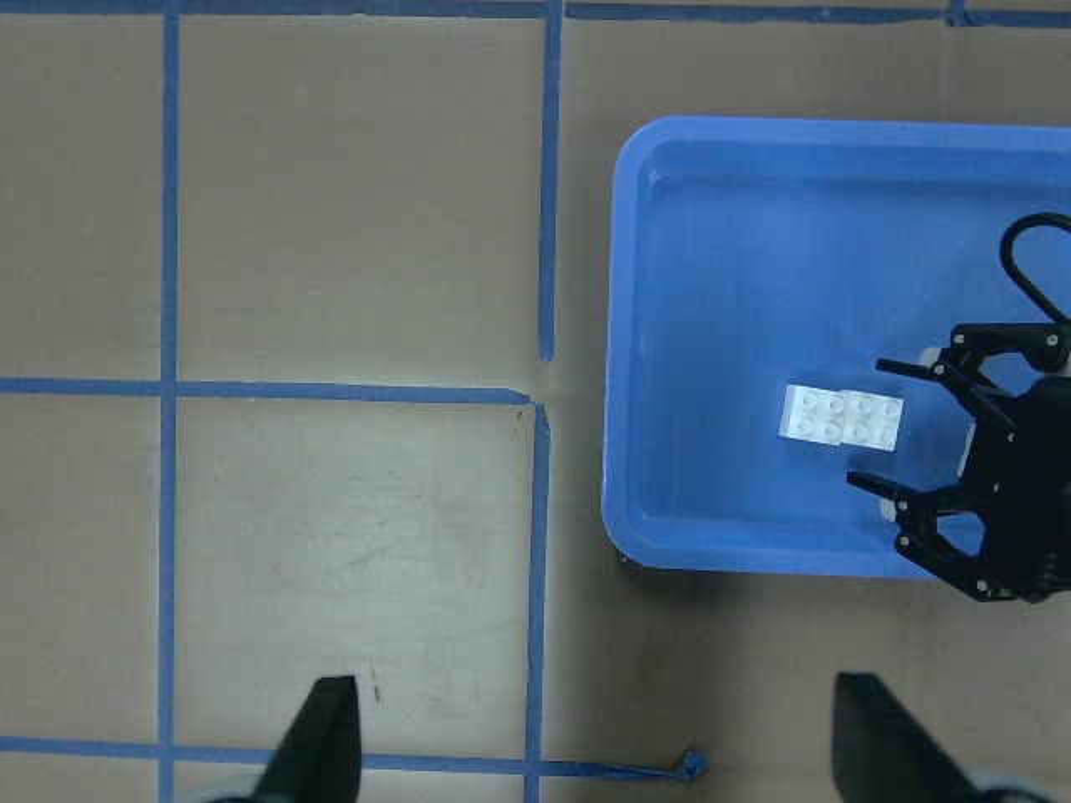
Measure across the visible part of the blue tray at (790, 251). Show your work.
Actual span ~ 26.4 cm
Edges: (828, 572), (844, 123)
Span in the image = sqrt((844 - 828)**2 + (572 - 123)**2) = 449 px
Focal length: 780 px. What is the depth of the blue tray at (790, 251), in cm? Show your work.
Depth = focal length * actual span / span in the image = 780 * 26.4 / 449 = 45.9 cm
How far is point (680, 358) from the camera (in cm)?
48.9
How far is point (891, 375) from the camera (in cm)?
48.5
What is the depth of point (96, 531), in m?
0.506
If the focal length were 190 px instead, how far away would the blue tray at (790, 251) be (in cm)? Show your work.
Depth = focal length * actual span / span in the image = 190 * 26.4 / 449 = 11.2 cm
